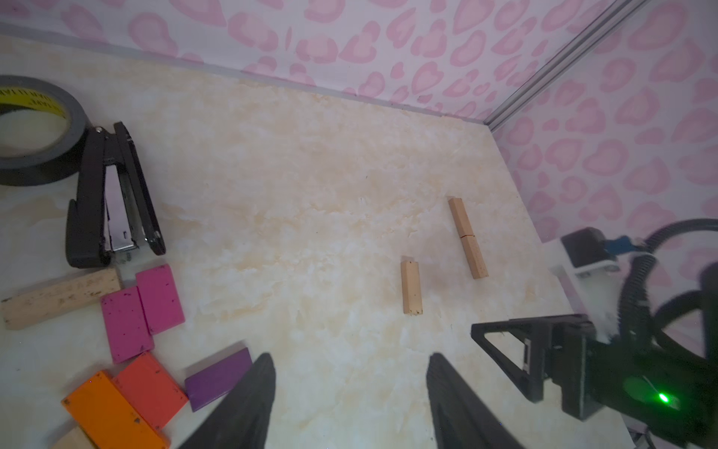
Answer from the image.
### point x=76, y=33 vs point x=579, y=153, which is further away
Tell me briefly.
Point x=579, y=153, it's more distant.

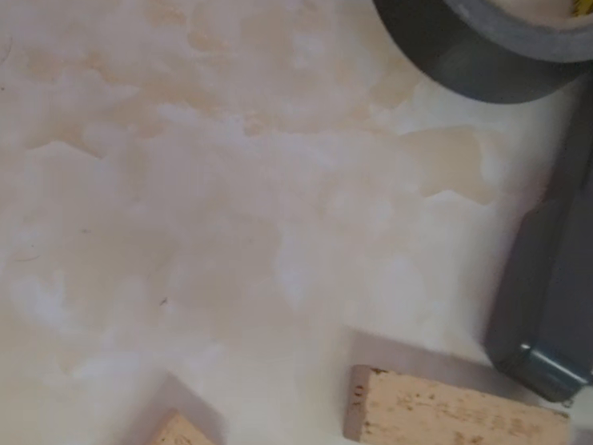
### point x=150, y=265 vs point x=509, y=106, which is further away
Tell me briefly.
Point x=509, y=106, it's more distant.

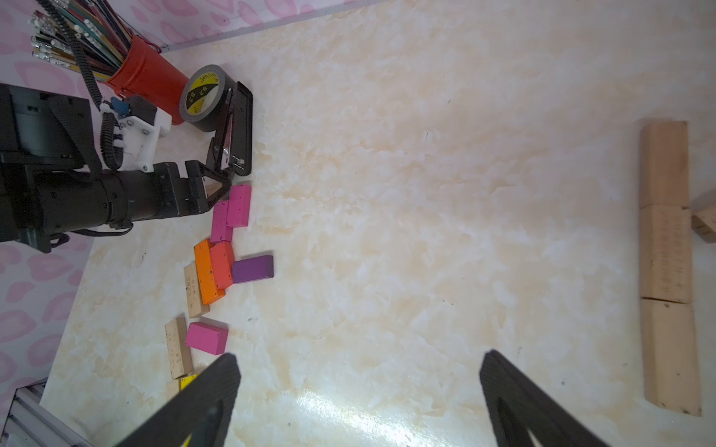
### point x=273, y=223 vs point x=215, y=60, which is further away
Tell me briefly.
Point x=215, y=60, it's more distant.

